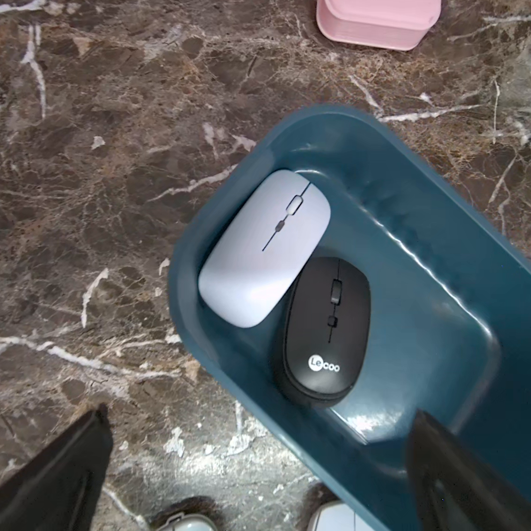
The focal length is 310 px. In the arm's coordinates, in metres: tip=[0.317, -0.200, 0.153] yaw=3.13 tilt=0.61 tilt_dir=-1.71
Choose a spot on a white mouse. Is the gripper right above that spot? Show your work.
White mouse: at (267, 243)
Where the gripper would land: (240, 353)
Offset right in the picture ≈ 0.017 m
Offset up in the picture ≈ 0.069 m
Picture right, in the arm's axes = (cos(yaw), sin(yaw)) = (cos(3.13), sin(3.13)) = (-1.000, 0.012)
Picture up, in the arm's axes = (-sin(yaw), cos(yaw)) = (-0.012, -1.000)
Move = offset right × picture right + offset up × picture up = 0.017 × (-1.000, 0.012) + 0.069 × (-0.012, -1.000) = (-0.018, -0.069) m
Target = tip + move = (0.317, -0.200) + (-0.018, -0.069) = (0.299, -0.269) m
Distance to move = √((-0.018)² + (-0.069)²) = 0.071 m
Lined up (within 0.02 m)? 0.071 ≥ 0.02, so no
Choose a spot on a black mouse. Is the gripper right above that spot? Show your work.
Black mouse: at (317, 362)
Where the gripper would land: (240, 353)
Offset right in the picture ≈ 0.049 m
Offset up in the picture ≈ -0.004 m
Picture right, in the arm's axes = (cos(yaw), sin(yaw)) = (cos(3.13), sin(3.13)) = (-1.000, 0.012)
Picture up, in the arm's axes = (-sin(yaw), cos(yaw)) = (-0.012, -1.000)
Move = offset right × picture right + offset up × picture up = 0.049 × (-1.000, 0.012) + (-0.004) × (-0.012, -1.000) = (-0.049, 0.005) m
Target = tip + move = (0.317, -0.200) + (-0.049, 0.005) = (0.268, -0.195) m
Distance to move = √((-0.049)² + 0.005²) = 0.049 m
Lined up (within 0.02 m)? 0.049 ≥ 0.02, so no
